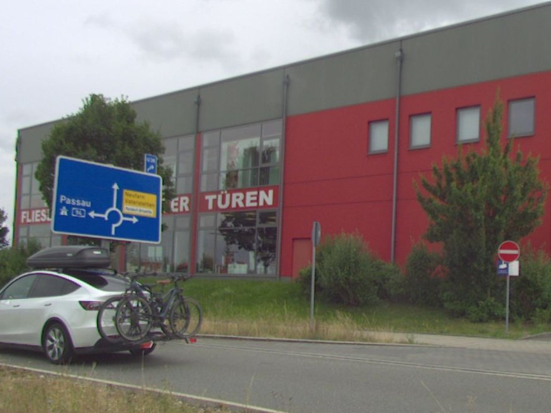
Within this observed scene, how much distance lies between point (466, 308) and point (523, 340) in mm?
3467

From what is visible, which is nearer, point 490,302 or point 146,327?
point 146,327

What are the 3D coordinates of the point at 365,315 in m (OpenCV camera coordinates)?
(3.10, 3.64, 21.42)

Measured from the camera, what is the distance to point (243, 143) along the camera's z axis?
35.6 metres

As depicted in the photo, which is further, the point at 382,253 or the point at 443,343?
the point at 382,253

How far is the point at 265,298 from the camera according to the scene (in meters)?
26.0

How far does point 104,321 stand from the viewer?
10.2 metres

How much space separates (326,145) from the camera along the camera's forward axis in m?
30.8

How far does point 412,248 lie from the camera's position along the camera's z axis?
71.6ft

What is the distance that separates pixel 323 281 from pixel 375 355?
1142 cm

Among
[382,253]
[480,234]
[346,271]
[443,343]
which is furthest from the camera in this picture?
[382,253]

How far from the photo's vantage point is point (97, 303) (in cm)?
1046

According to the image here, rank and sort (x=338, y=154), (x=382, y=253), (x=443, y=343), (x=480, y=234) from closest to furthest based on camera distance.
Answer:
(x=443, y=343) < (x=480, y=234) < (x=382, y=253) < (x=338, y=154)

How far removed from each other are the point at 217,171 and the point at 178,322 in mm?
26278

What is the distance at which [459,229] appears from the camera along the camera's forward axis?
18633 millimetres

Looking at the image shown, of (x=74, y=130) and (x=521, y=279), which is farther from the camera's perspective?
(x=74, y=130)

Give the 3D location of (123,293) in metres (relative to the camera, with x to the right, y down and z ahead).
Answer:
(-2.43, 1.38, 10.42)

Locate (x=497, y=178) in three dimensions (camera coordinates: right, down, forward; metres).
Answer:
(6.82, -0.84, 19.09)

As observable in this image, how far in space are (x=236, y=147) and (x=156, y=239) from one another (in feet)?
48.1

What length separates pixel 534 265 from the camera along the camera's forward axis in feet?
63.9

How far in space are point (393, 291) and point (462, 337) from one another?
18.7ft

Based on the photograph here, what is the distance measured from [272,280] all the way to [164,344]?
22.4m

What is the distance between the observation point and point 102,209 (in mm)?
20915
